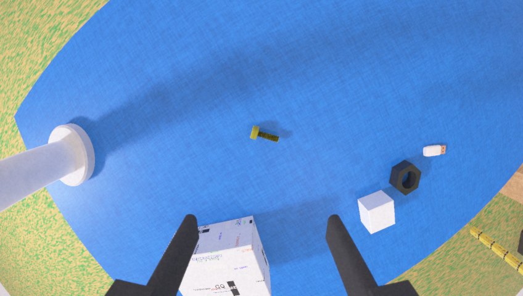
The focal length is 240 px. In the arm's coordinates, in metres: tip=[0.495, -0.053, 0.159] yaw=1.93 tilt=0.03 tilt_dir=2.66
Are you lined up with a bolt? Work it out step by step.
Bolt: at (263, 135)
Spot straight below the gripper: (260, 160)
Error right in the picture ≈ 0.003 m
Error up in the picture ≈ 0.031 m
Picture right, in the arm's axes = (cos(yaw), sin(yaw)) = (cos(1.93), sin(1.93)) = (-0.352, 0.936)
Picture up, in the arm's axes = (-sin(yaw), cos(yaw)) = (-0.936, -0.352)
Move = error right × picture right + error up × picture up = 0.003 × (-0.352, 0.936) + 0.031 × (-0.936, -0.352) = (-0.030, -0.008) m
Target = tip + move = (0.495, -0.053) + (-0.030, -0.008) = (0.465, -0.061) m
Distance to move = √((-0.030)² + (-0.008)²) = 0.031 m
Lined up (within 0.02 m)? 0.031 ≥ 0.02, so no
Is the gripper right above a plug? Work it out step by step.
Plug: at (434, 150)
Spot straight below the gripper: (260, 160)
Error right in the picture ≈ 0.243 m
Error up in the picture ≈ 0.011 m
Picture right, in the arm's axes = (cos(yaw), sin(yaw)) = (cos(1.93), sin(1.93)) = (-0.352, 0.936)
Picture up, in the arm's axes = (-sin(yaw), cos(yaw)) = (-0.936, -0.352)
Move = error right × picture right + error up × picture up = 0.243 × (-0.352, 0.936) + 0.011 × (-0.936, -0.352) = (-0.096, 0.224) m
Target = tip + move = (0.495, -0.053) + (-0.096, 0.224) = (0.399, 0.171) m
Distance to move = √((-0.096)² + 0.224²) = 0.244 m
Lined up (within 0.02 m)? 0.244 ≥ 0.02, so no
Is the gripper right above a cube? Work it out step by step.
Cube: at (377, 211)
Spot straight below the gripper: (260, 160)
Error right in the picture ≈ 0.141 m
Error up in the picture ≈ -0.057 m
Picture right, in the arm's axes = (cos(yaw), sin(yaw)) = (cos(1.93), sin(1.93)) = (-0.352, 0.936)
Picture up, in the arm's axes = (-sin(yaw), cos(yaw)) = (-0.936, -0.352)
Move = error right × picture right + error up × picture up = 0.141 × (-0.352, 0.936) + (-0.057) × (-0.936, -0.352) = (0.004, 0.152) m
Target = tip + move = (0.495, -0.053) + (0.004, 0.152) = (0.499, 0.099) m
Distance to move = √(0.004² + 0.152²) = 0.152 m
Lined up (within 0.02 m)? 0.152 ≥ 0.02, so no
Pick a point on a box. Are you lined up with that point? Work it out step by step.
Box: at (227, 261)
Spot straight below the gripper: (260, 160)
Error right in the picture ≈ -0.035 m
Error up in the picture ≈ -0.097 m
Picture right, in the arm's axes = (cos(yaw), sin(yaw)) = (cos(1.93), sin(1.93)) = (-0.352, 0.936)
Picture up, in the arm's axes = (-sin(yaw), cos(yaw)) = (-0.936, -0.352)
Move = error right × picture right + error up × picture up = -0.035 × (-0.352, 0.936) + (-0.097) × (-0.936, -0.352) = (0.103, 0.001) m
Target = tip + move = (0.495, -0.053) + (0.103, 0.001) = (0.598, -0.052) m
Distance to move = √(0.103² + 0.001²) = 0.103 m
Lined up (within 0.02 m)? 0.103 ≥ 0.02, so no
